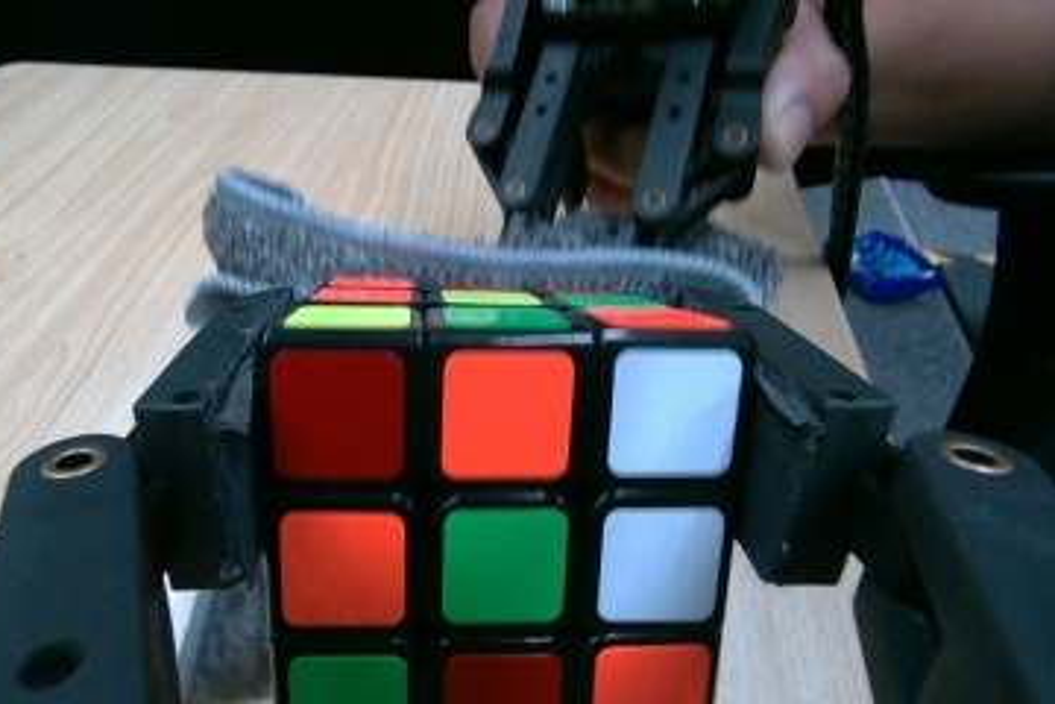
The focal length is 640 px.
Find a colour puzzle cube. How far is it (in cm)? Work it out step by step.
Pixel: (499, 432)
Edge pixels: (259, 491), (737, 491)
Apparent span = 737 - 259 = 478 px
Actual span ≈ 6.0 cm
Distance from the camera = focal length * actual span / apparent span = 640 * 6.0 / 478 = 8.0 cm
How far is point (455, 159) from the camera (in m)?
0.399
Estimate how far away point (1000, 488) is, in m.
0.062
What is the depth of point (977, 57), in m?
0.276
